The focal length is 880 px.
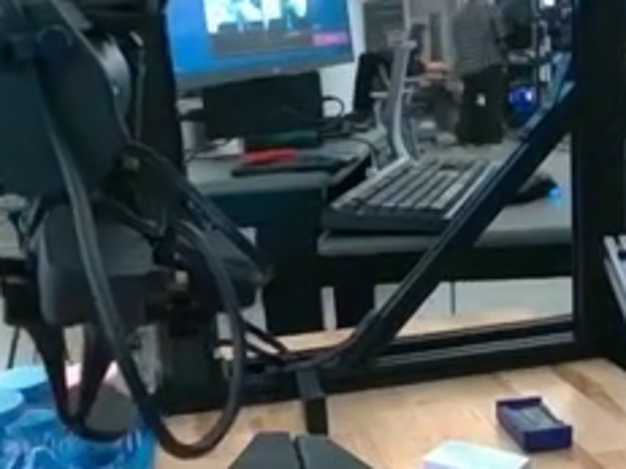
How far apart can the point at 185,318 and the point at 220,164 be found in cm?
54.1

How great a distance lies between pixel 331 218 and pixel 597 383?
43.7cm

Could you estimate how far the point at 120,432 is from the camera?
51.3 centimetres

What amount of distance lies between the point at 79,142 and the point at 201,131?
93.1 cm

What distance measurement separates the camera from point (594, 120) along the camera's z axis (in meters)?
0.75

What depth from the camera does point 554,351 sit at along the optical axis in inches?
30.54

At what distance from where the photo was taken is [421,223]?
40.37 inches

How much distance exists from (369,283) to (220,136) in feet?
1.19

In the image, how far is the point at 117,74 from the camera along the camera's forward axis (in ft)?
1.18

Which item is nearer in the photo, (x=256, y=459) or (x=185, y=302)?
(x=256, y=459)

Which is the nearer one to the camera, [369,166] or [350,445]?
[350,445]

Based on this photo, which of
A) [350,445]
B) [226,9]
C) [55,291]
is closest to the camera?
[55,291]

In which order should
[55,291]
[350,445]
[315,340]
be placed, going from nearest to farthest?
[55,291] → [350,445] → [315,340]

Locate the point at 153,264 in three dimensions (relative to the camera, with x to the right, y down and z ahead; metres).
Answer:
(-0.074, 0.014, 0.401)

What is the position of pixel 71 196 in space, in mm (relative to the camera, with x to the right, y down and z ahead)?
(-100, -16, 357)

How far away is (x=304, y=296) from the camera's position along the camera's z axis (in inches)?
42.72

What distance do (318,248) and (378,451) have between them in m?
0.46

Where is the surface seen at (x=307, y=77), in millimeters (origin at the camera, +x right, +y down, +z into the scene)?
(-12, -230, 1329)

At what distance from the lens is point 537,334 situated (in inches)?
31.82

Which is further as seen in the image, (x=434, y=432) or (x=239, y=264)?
(x=434, y=432)

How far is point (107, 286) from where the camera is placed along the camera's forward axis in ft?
1.23

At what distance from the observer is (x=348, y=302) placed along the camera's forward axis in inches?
42.48

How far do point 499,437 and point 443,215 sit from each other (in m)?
0.41
